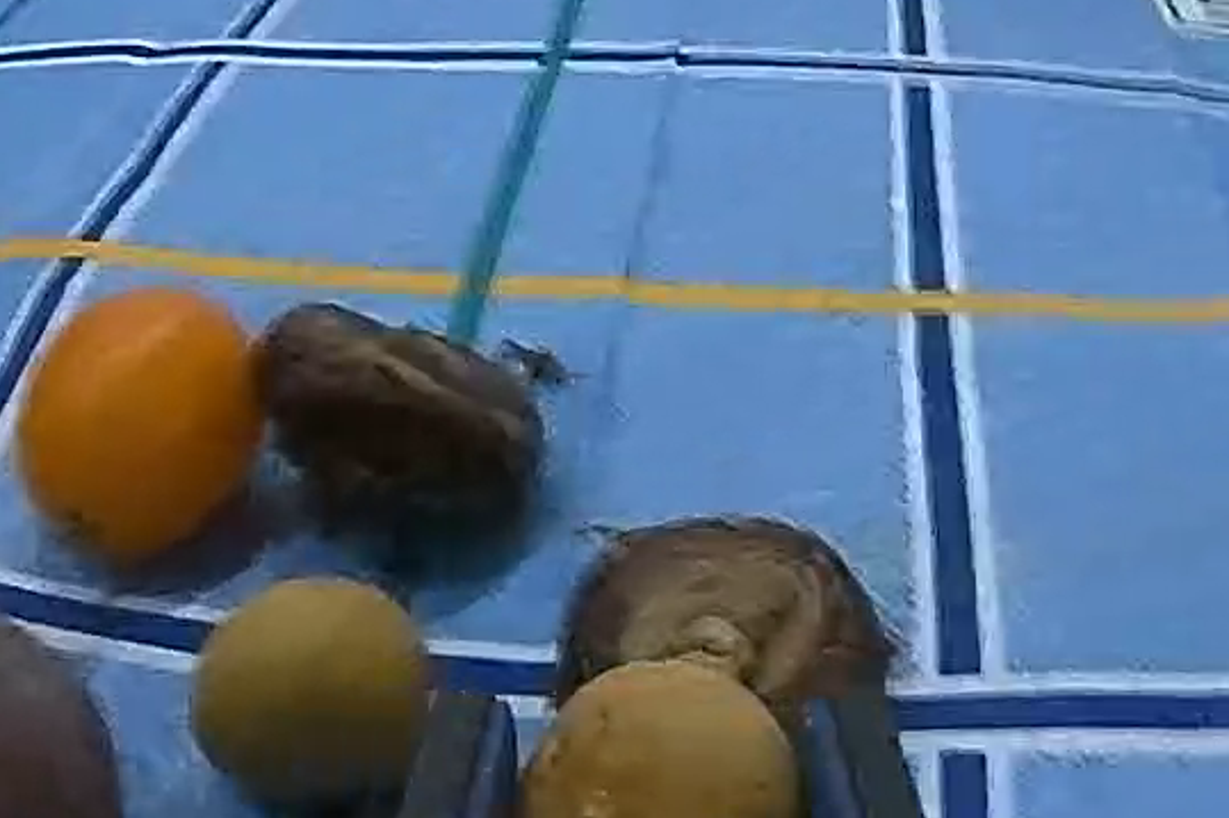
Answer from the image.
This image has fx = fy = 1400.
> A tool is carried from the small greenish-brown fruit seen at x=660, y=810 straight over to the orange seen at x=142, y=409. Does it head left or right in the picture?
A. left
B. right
A. left
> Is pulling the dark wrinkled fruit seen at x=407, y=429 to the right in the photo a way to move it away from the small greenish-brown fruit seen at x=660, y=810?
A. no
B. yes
A. no
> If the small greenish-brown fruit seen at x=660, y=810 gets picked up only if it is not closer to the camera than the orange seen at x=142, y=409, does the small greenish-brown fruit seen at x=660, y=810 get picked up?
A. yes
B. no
B. no
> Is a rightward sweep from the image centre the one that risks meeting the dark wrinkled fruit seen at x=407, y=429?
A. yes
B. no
B. no
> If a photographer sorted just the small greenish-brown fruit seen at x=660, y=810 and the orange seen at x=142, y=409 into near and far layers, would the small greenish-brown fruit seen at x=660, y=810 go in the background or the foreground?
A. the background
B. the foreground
B. the foreground
